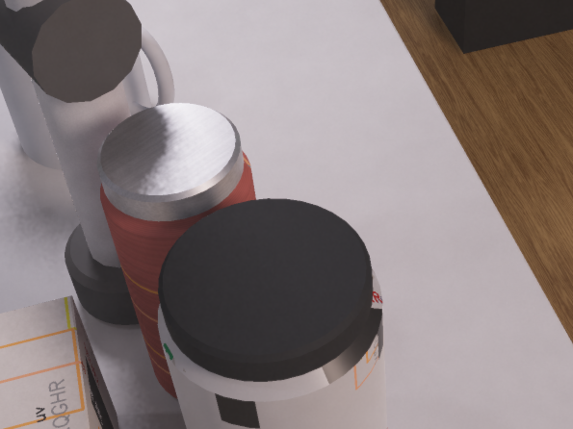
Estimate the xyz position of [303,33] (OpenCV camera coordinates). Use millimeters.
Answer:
(12, -130, 715)

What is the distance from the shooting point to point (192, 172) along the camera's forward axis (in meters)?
0.404

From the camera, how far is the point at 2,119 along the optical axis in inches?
26.70

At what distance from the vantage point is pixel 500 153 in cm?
149.5

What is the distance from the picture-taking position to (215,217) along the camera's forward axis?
38.5cm

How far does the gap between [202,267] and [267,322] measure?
0.036m

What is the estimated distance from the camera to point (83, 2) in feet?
1.332

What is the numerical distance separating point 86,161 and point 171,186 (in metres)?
0.088

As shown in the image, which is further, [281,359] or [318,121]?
[318,121]

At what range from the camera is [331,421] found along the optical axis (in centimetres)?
36.8

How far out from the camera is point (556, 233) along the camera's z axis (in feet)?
4.516

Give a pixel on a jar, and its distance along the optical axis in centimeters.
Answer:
[276,344], 34.0 centimeters

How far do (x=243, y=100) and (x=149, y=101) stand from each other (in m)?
0.062

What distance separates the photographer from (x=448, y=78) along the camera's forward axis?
5.339ft

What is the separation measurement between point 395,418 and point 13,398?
187mm

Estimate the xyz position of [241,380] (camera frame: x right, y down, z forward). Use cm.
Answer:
(-1.6, 5.7, 34.7)
